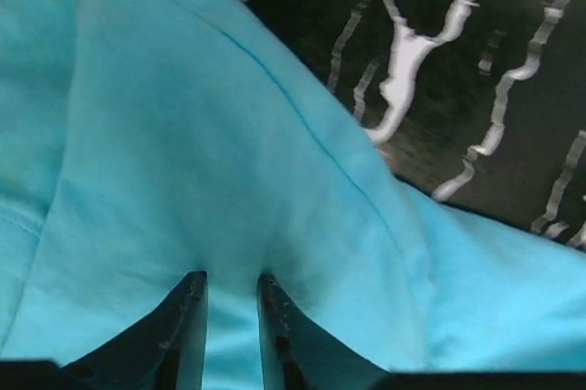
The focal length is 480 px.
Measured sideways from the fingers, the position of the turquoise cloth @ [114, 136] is 3 cm left.
